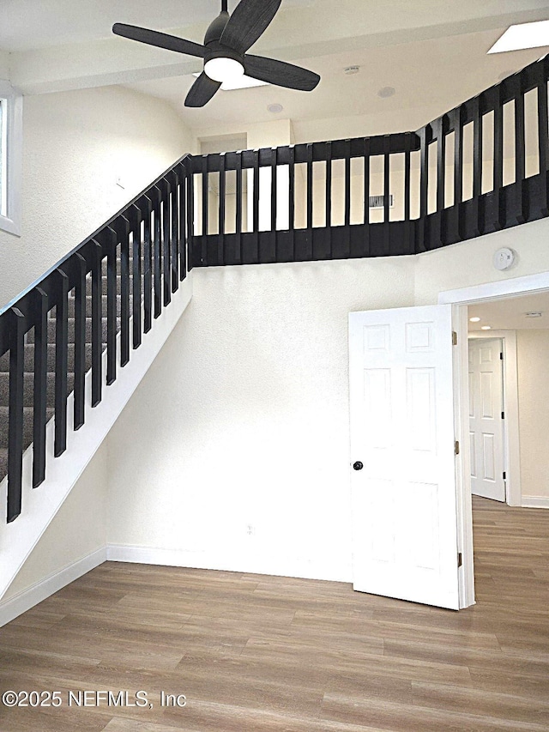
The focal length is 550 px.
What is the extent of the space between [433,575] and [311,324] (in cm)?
200

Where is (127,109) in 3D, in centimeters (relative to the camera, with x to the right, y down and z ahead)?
(-147, -256, 553)

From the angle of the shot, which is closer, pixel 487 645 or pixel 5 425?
pixel 5 425

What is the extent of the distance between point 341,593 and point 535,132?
213 inches

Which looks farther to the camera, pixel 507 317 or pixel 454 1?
pixel 507 317

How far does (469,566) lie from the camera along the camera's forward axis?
12.5ft

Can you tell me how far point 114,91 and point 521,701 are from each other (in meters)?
5.72

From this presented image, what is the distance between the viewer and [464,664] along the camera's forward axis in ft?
9.80

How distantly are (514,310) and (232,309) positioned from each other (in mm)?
2687

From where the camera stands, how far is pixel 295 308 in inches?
172

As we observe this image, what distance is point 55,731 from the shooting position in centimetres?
244

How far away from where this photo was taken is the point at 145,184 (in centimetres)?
586

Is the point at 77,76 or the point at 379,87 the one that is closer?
the point at 77,76

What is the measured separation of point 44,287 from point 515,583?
391 cm

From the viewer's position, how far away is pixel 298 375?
4352 mm

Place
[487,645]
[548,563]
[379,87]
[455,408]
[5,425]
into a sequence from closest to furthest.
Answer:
[5,425], [487,645], [455,408], [548,563], [379,87]

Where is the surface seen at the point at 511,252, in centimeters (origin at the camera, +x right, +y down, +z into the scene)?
(147, -70, 343)

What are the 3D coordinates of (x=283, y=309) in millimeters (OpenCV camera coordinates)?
(72, -450, 4398)

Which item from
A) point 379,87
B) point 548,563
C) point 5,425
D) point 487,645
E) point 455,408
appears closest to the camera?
point 5,425

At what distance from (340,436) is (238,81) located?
2.56 m

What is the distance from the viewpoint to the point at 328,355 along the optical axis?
4.30m

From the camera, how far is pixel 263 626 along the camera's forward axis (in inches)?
136

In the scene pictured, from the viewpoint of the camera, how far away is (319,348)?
432cm
